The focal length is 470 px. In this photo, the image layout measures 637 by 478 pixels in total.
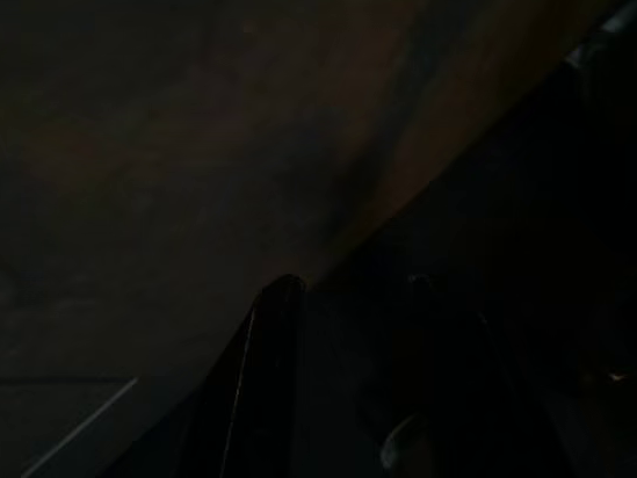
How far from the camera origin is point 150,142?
206mm

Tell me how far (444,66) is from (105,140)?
306 millimetres

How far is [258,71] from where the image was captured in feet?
0.728

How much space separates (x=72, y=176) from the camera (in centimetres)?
18.8

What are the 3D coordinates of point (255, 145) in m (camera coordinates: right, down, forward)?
(-0.037, -0.055, 0.273)

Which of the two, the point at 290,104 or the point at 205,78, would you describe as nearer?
the point at 205,78

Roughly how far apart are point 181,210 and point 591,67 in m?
0.906

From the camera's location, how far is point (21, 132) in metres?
0.157

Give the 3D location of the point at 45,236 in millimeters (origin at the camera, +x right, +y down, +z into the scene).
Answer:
(-118, -1, 203)

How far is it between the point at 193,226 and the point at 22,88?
0.153m

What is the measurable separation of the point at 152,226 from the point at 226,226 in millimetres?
74

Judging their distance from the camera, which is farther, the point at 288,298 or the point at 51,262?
the point at 51,262

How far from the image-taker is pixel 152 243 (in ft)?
0.895

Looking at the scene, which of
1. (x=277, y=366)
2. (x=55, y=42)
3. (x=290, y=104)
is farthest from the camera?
(x=290, y=104)

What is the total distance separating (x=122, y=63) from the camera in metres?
0.165

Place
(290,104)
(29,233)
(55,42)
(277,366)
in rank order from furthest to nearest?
(290,104) > (29,233) > (55,42) > (277,366)

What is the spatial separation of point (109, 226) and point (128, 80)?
85 mm

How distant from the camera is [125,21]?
153 millimetres

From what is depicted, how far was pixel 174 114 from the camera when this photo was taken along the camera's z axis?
7.99 inches

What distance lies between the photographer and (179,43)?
176 mm

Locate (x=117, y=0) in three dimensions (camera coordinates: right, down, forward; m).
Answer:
(-0.063, -0.075, 0.145)

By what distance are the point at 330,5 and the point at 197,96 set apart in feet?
0.259

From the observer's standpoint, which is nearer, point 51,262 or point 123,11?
point 123,11
